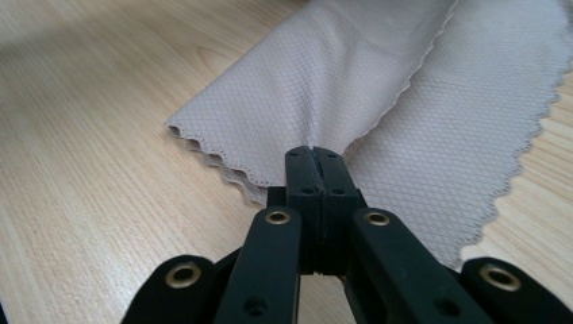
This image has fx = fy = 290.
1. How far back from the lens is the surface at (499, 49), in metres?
0.175 metres
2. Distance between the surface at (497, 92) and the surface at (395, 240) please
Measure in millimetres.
138 millimetres
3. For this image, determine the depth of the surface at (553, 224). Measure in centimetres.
11.6 centimetres
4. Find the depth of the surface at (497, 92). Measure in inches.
6.1 inches
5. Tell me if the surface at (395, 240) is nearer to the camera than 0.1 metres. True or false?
true
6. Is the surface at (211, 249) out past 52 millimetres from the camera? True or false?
true
